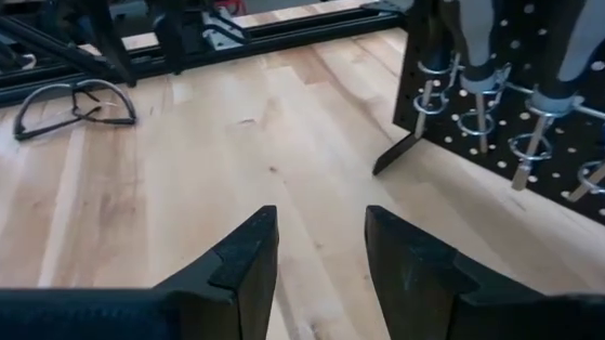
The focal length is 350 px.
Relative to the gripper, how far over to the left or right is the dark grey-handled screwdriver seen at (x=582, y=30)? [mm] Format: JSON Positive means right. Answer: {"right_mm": 129}
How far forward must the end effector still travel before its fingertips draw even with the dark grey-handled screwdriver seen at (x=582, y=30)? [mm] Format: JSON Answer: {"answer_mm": 80}
